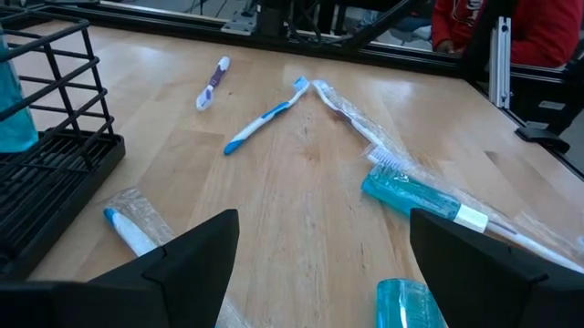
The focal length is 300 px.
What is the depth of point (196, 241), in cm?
7.7
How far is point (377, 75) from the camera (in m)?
0.484
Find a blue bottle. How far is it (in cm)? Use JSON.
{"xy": [388, 183], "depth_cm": 23.2}
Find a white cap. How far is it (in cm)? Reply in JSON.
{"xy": [471, 219], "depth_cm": 20.7}
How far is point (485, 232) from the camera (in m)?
0.225
